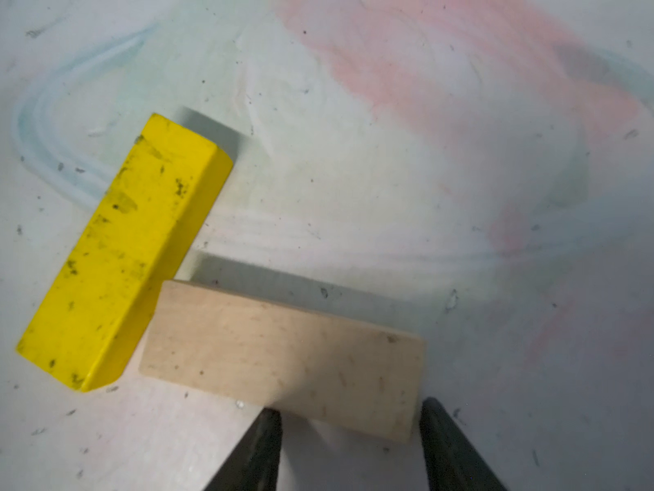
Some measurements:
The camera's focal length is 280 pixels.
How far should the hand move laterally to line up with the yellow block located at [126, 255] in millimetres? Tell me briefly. Approximately 78 millimeters to the left.
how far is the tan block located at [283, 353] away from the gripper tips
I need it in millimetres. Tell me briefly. Approximately 30 millimeters.
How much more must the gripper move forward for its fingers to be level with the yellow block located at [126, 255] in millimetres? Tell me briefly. About 24 millimeters.
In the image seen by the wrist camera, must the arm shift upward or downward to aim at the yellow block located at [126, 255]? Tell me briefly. Up, in the image.
